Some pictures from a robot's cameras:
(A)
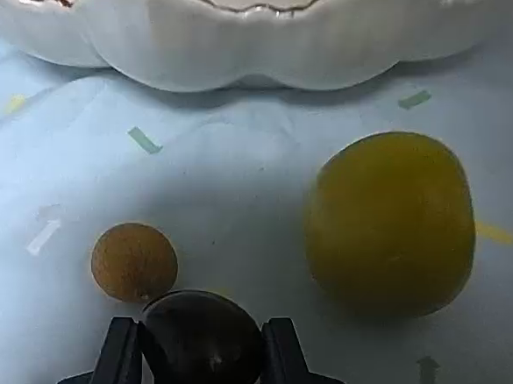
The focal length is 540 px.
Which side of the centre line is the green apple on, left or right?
right
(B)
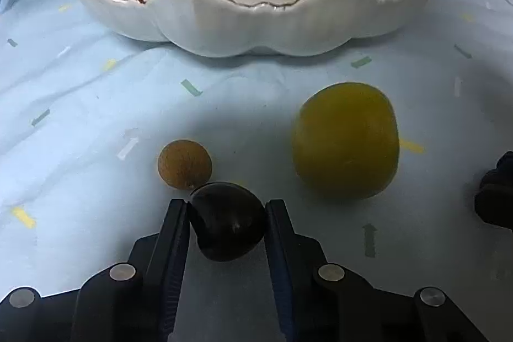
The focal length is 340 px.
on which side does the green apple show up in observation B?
right
